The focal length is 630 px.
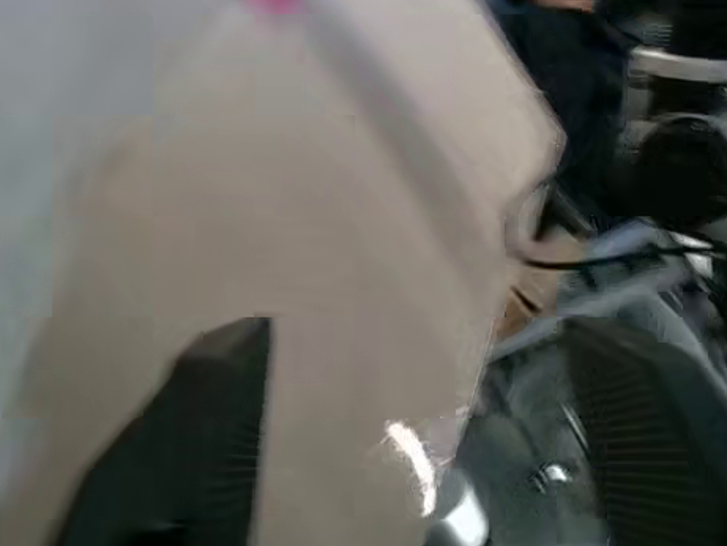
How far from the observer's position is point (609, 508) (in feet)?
0.258

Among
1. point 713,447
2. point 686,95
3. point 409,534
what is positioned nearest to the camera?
point 713,447

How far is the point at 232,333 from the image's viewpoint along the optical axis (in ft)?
0.294

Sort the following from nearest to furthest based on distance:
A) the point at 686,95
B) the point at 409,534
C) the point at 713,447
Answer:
the point at 713,447, the point at 409,534, the point at 686,95

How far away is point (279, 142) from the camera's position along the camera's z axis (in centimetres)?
26.6

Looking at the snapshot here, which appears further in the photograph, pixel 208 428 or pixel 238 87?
pixel 238 87

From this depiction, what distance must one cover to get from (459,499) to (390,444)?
0.259m

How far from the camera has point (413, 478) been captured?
0.238m

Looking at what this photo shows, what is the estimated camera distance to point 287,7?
319mm

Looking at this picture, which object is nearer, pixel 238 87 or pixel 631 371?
pixel 631 371

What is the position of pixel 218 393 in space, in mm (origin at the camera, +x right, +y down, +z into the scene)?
(-17, 14, 72)

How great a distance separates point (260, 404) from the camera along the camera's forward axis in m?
0.091

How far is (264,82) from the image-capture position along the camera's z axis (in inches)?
10.84

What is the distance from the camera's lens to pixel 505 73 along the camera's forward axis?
591mm

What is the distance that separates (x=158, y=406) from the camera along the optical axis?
71 millimetres

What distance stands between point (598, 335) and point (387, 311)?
0.183 metres

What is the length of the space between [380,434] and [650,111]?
0.218 m

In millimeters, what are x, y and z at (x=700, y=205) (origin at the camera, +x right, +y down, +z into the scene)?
(167, -33, 312)

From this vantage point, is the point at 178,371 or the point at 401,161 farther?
the point at 401,161

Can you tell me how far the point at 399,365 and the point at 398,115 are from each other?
0.165 m

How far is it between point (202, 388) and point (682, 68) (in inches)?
12.36

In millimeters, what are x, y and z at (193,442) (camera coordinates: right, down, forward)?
(-18, 18, 66)
